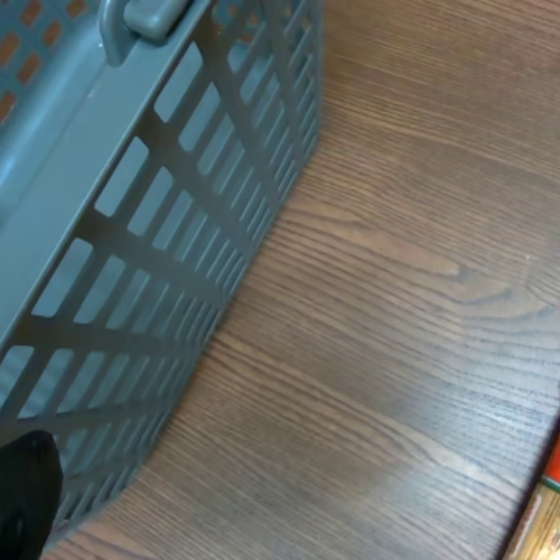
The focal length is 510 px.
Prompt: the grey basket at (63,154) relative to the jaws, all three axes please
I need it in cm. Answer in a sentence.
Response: Travel 7.0 centimetres left, 4.3 centimetres up and 6.8 centimetres forward.

